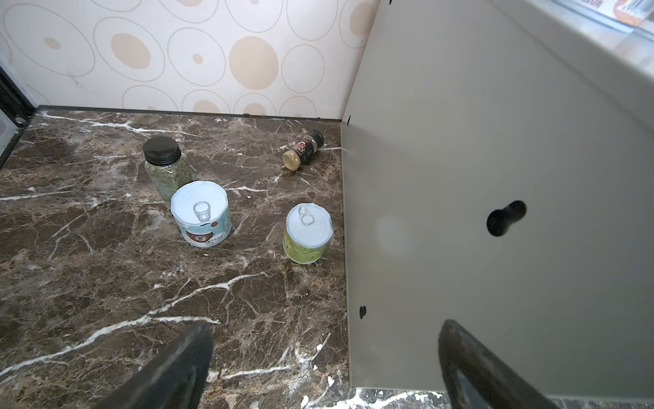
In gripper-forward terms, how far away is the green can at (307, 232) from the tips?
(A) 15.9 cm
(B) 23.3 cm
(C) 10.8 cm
B
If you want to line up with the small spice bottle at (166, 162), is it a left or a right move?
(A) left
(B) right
A
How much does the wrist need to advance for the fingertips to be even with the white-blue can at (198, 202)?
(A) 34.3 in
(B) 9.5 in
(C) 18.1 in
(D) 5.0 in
B
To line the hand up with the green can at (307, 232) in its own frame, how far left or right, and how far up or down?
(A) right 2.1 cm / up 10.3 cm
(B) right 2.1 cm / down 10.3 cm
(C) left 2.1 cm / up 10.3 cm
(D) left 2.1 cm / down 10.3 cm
D
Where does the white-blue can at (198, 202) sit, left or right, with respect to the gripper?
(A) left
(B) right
A
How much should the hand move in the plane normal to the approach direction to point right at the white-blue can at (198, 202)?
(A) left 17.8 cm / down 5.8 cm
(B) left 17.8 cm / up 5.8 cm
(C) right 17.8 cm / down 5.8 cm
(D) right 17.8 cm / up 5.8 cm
A
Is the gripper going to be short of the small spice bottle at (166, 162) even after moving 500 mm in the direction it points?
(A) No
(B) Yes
A
